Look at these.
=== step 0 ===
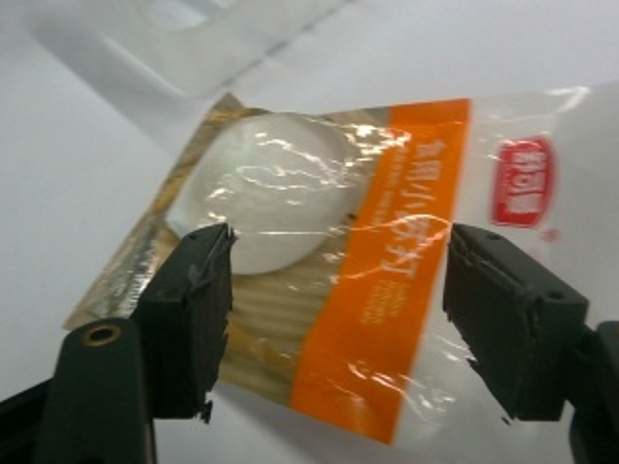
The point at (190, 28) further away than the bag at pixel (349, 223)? yes
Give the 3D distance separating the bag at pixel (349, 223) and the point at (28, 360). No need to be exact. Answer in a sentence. From the bag at pixel (349, 223) to the point at (28, 360) it is 16 centimetres.
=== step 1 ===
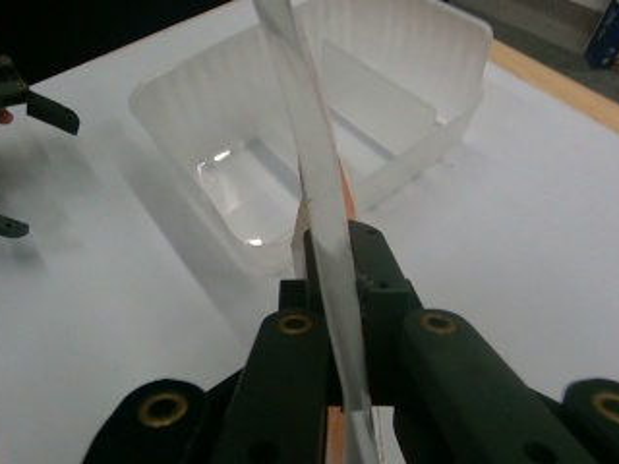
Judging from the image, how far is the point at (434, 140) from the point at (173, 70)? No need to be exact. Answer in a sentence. Between the point at (434, 140) and the point at (173, 70), the distance is 19 centimetres.
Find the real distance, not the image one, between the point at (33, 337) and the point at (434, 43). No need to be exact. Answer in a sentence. Measured in 3D, the distance from the point at (33, 337) to the point at (434, 43) is 37 centimetres.
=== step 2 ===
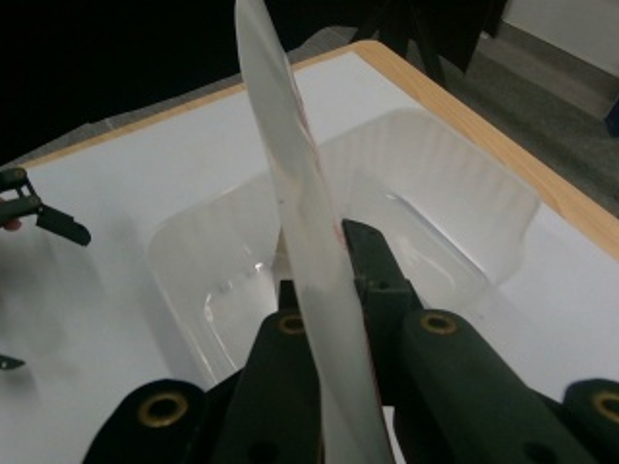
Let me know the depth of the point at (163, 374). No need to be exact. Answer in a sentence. The point at (163, 374) has a depth from the camera of 30 centimetres.
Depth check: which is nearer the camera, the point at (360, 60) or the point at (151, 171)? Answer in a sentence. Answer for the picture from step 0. From the camera's viewpoint, the closer of the point at (360, 60) and the point at (151, 171) is the point at (151, 171).
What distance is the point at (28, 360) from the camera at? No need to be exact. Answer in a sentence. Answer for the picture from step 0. The depth of the point at (28, 360) is 19 centimetres.
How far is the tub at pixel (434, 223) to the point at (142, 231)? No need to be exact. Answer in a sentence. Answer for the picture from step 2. Between the tub at pixel (434, 223) and the point at (142, 231), the distance is 26 centimetres.
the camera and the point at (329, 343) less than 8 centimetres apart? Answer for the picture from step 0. no
